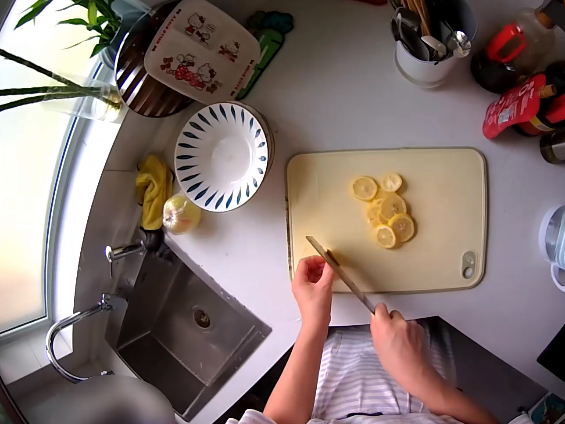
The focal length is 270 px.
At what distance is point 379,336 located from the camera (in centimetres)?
34.8

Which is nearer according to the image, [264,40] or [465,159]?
[465,159]

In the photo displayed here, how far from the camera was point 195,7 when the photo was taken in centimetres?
39.1

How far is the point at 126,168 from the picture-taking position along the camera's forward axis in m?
0.592

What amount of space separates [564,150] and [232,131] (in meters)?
0.676

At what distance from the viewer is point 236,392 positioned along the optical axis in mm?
626

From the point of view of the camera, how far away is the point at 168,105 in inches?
20.33

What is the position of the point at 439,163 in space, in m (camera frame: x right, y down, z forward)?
(0.287, -0.089, 0.431)

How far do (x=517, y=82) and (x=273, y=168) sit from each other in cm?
51.2

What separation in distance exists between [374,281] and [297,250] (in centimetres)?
16.1

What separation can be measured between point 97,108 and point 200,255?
41.5 cm

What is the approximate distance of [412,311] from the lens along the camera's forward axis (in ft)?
1.537

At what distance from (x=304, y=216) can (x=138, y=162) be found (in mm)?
423

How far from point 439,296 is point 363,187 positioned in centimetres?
26.8

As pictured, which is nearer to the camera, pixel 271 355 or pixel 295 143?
pixel 295 143

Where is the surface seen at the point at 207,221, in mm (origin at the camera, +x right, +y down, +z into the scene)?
(-171, 21, 594)

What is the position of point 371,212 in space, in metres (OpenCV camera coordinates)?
(0.160, 0.002, 0.468)

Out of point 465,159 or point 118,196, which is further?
point 118,196

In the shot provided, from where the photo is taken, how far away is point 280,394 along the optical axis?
1.212 ft

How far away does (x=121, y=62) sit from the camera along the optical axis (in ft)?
1.202

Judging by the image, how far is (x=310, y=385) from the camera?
0.381 m
